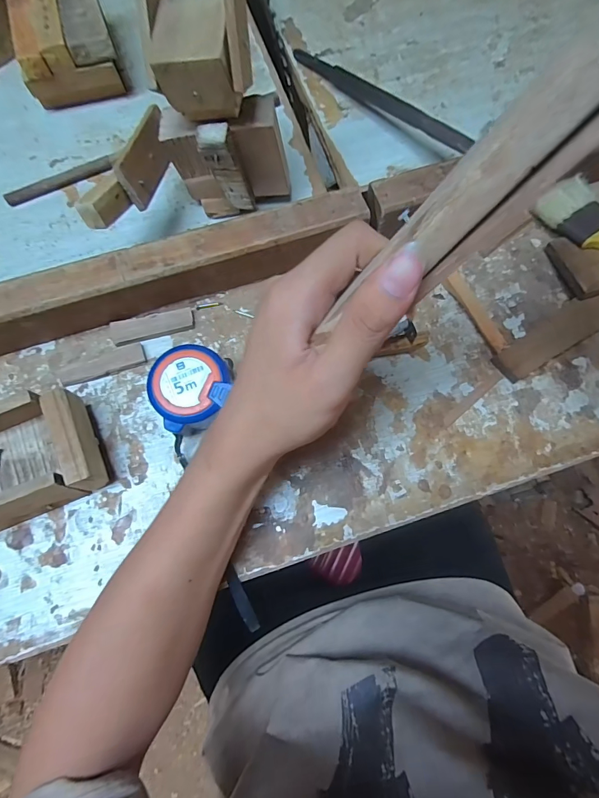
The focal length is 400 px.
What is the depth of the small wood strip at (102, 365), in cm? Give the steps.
Endpoints: (59, 379), (144, 351)
True size ≈ 7.5 cm
Size in the image = sqrt((144 - 59)^2 + (379 - 351)^2) = 89 px
Depth = focal length * true size / size in the image = 400 * 7.5 / 89 = 33.7 cm
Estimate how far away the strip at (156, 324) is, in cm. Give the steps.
Endpoints: (109, 335), (194, 317)
True size ≈ 7.4 cm
Size in the image = sqrt((194 - 109)^2 + (335 - 317)^2) = 87 px
Depth = focal length * true size / size in the image = 400 * 7.4 / 87 = 34.0 cm
